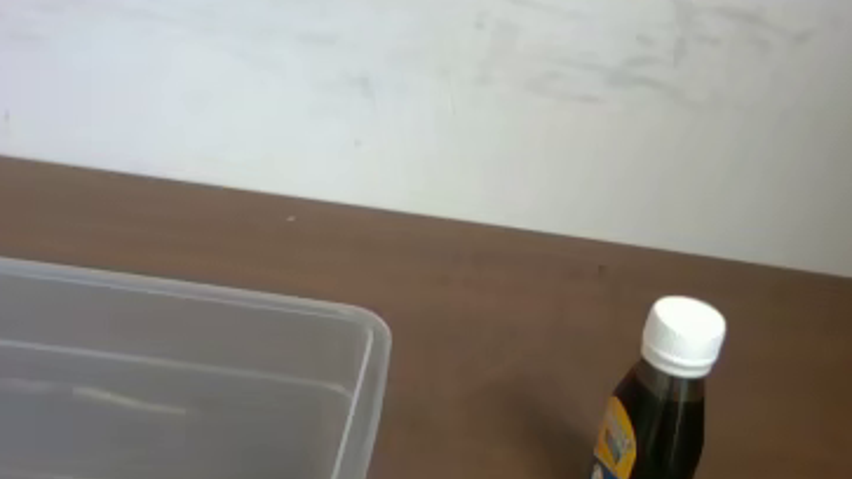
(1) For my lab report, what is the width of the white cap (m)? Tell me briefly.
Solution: To fit around the white cap, the fingers should spread 0.029 m.
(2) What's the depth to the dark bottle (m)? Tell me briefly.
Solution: The range from the camera to the dark bottle is 0.308 m.
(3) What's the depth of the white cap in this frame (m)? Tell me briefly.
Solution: The white cap lies at roughly 0.294 m from the camera.
